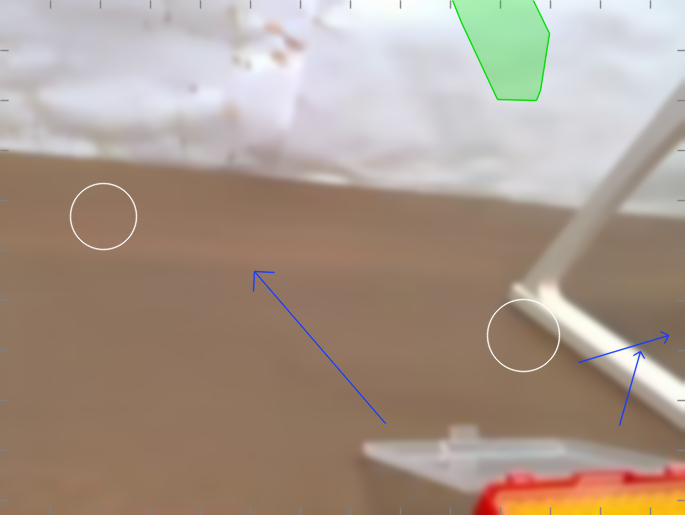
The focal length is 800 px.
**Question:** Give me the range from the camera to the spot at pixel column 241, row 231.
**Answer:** 55.5 cm

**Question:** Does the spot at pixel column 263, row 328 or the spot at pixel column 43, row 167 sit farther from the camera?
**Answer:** the spot at pixel column 43, row 167

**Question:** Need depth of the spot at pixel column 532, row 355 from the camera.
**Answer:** 52.2 cm

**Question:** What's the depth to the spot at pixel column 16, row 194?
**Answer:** 50.8 cm

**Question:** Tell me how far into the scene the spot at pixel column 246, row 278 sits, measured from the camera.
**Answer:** 50.1 cm

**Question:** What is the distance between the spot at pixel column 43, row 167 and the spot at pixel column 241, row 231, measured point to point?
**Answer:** 14.9 cm

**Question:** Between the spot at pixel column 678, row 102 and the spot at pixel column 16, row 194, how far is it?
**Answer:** 41.1 cm

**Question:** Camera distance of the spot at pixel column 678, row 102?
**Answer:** 49.5 cm

